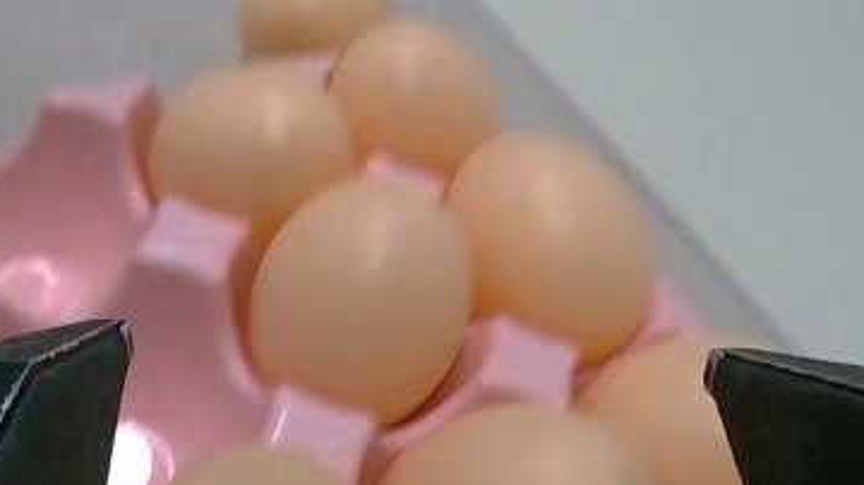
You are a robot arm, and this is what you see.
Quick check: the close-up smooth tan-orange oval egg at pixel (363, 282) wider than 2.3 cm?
Yes
